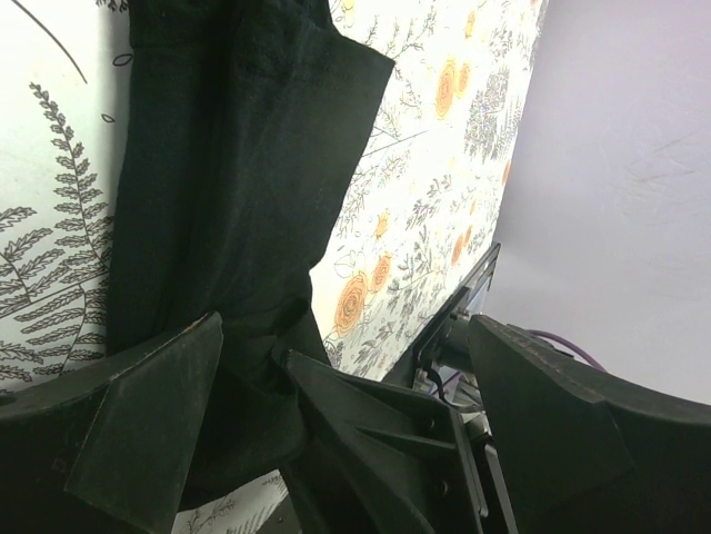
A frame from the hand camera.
The image puts the point at (102, 155) at a depth of 108 millimetres.
The image puts the point at (548, 119) at a depth of 648 millimetres.
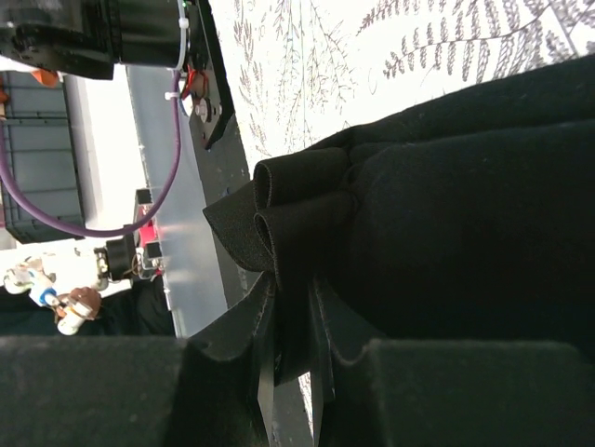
The image puts the point at (575, 272) at a depth of 71 millimetres.
The image puts the point at (146, 288) at a depth of 1006 millimetres.
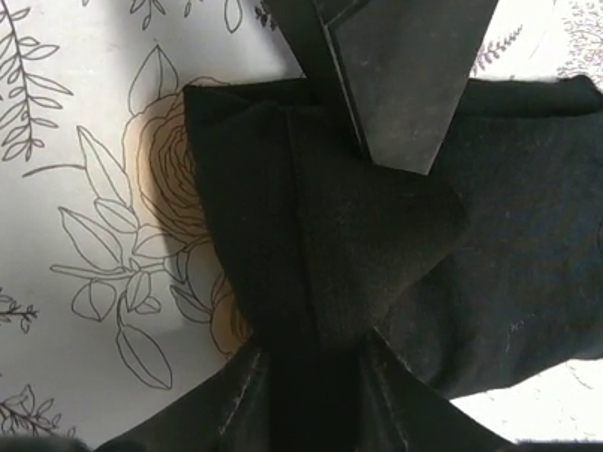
The image puts the point at (81, 267) at a depth of 129 millimetres.
The image puts the point at (352, 250) at a depth of 124 millimetres.
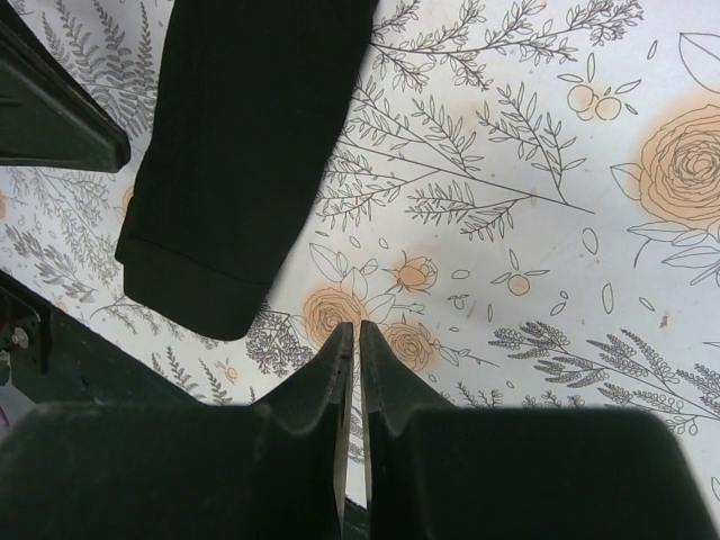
The image puts the point at (478, 132) at a depth of 183 millimetres.
The image puts the point at (465, 345) at a depth of 210 millimetres.
